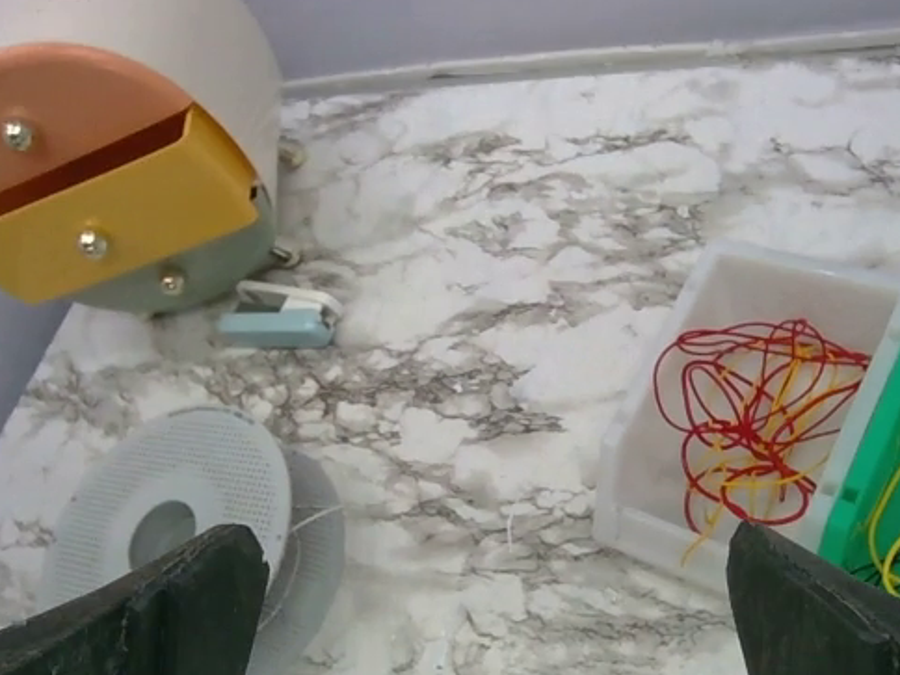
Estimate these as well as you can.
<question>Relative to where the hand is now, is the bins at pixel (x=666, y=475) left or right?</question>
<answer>Looks like right.</answer>
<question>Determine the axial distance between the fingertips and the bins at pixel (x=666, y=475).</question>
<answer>About 216 mm, forward only.</answer>
